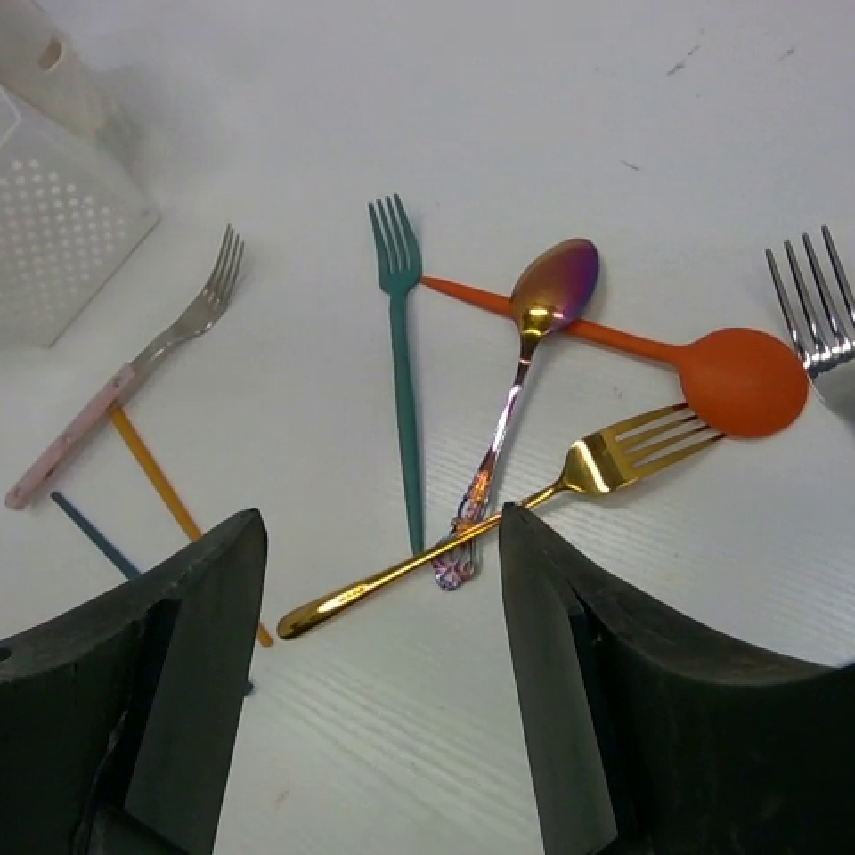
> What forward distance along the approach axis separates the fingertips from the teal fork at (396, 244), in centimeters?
around 22 cm
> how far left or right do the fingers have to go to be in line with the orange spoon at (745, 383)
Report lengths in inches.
5 in to the right
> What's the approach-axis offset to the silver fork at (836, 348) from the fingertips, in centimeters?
around 10 cm
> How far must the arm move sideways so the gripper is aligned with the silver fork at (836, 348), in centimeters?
16 cm to the right
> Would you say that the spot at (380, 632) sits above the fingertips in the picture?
no
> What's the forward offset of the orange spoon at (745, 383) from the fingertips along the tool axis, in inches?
around 4 in
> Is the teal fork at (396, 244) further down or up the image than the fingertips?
up
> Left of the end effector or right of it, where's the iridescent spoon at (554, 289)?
right
